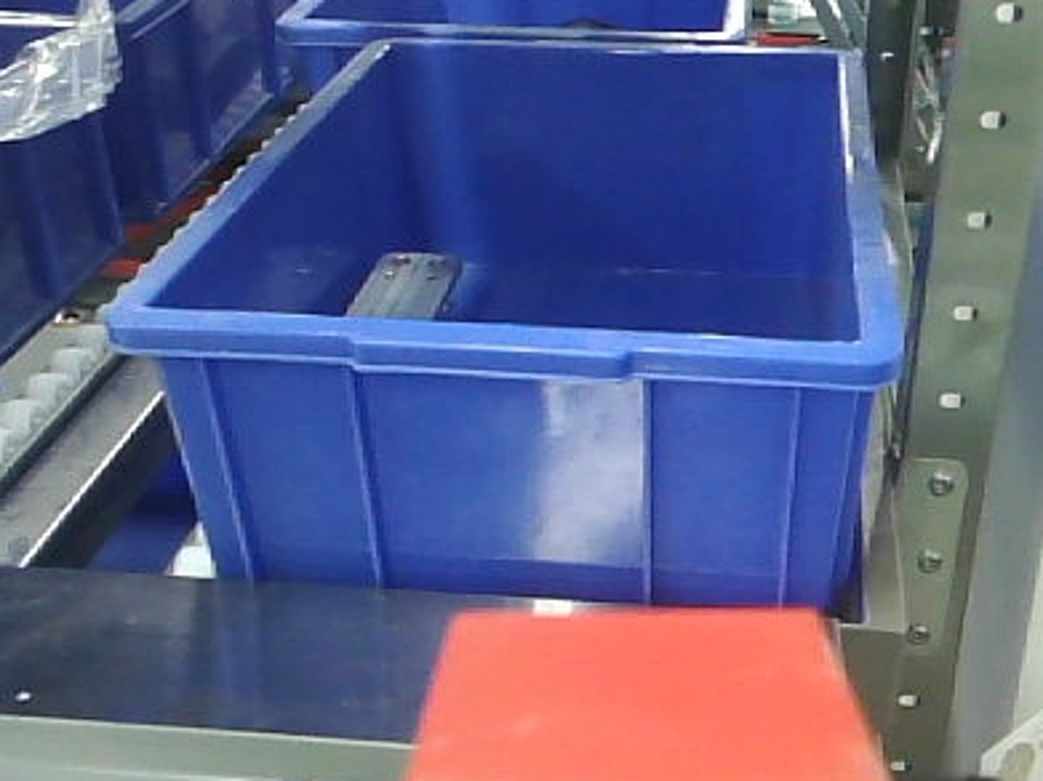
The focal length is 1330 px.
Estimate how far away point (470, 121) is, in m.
0.983
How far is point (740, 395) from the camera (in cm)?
57.7
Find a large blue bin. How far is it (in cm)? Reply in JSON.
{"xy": [628, 417], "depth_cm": 58.9}
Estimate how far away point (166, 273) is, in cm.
62.4
